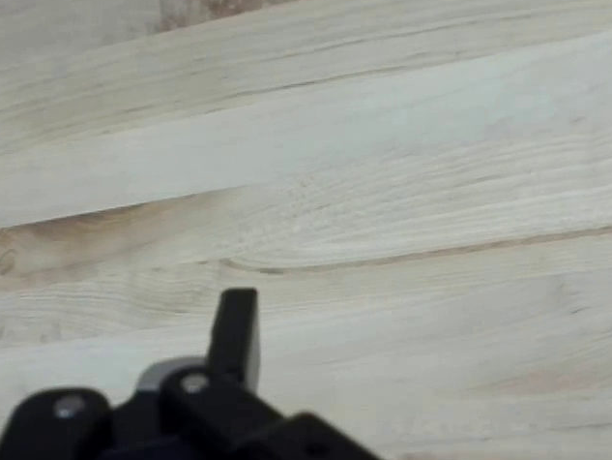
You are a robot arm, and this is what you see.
I want to know how far the spot at pixel (x=579, y=290) is from the camera.
37.9 centimeters.
I want to know how far the spot at pixel (x=442, y=166) is from the camera.
35.2 centimeters.
I want to know how far the spot at pixel (x=172, y=296) is from the camera.
42.2 centimeters.
I want to know how far the spot at pixel (x=525, y=190) is from the camera.
35.2 centimeters.
I want to know how far the spot at pixel (x=4, y=243) is from the camera.
41.8 centimeters.
I want to know how far the spot at pixel (x=322, y=50) is from the camera.
32.9 centimeters.
Please report the distance between the lens and the spot at pixel (x=437, y=260).
38.1 centimeters.
